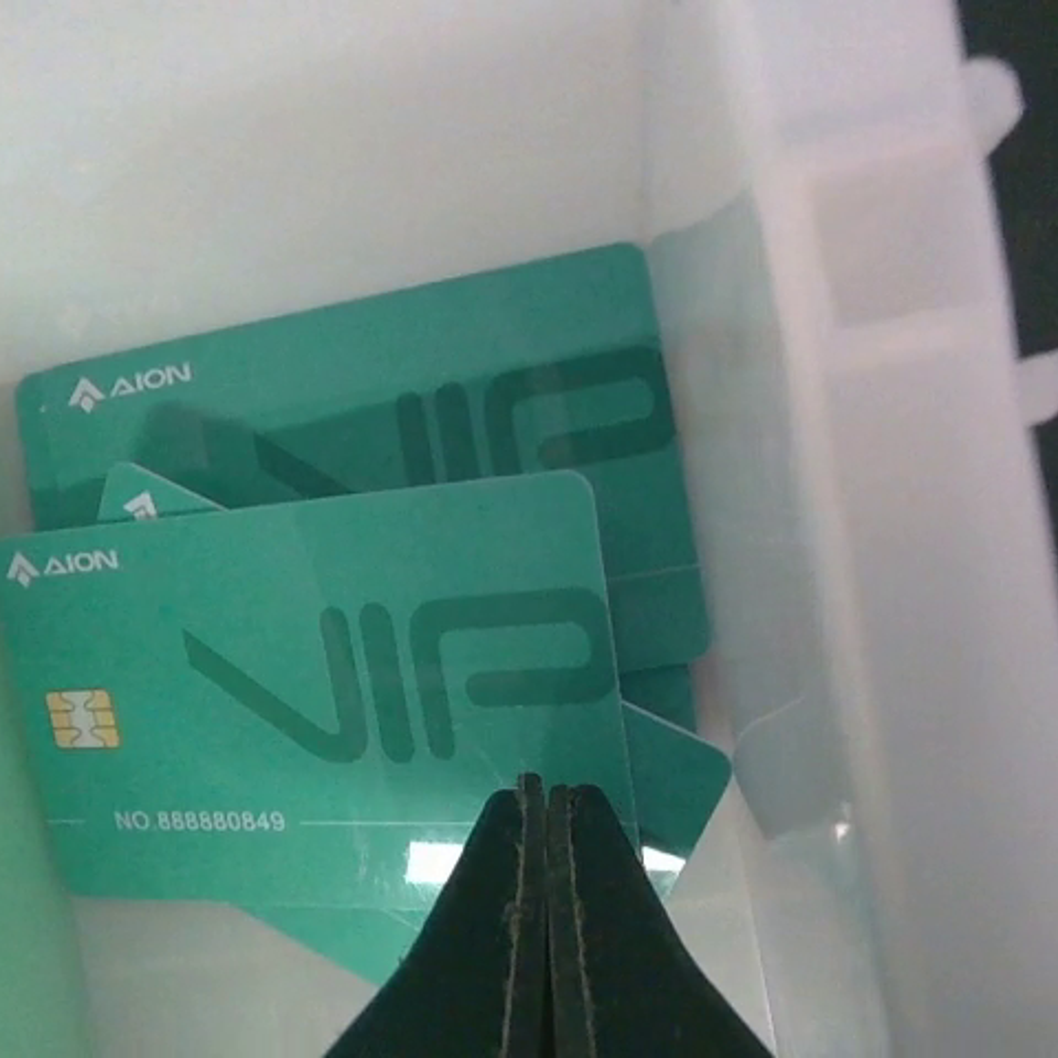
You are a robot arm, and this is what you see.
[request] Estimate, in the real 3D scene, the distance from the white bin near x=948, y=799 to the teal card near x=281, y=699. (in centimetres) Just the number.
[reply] 8.6
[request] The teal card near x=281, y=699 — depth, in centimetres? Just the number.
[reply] 10.9
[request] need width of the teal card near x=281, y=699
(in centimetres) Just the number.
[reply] 5.3
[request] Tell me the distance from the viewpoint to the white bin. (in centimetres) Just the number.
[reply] 3.9
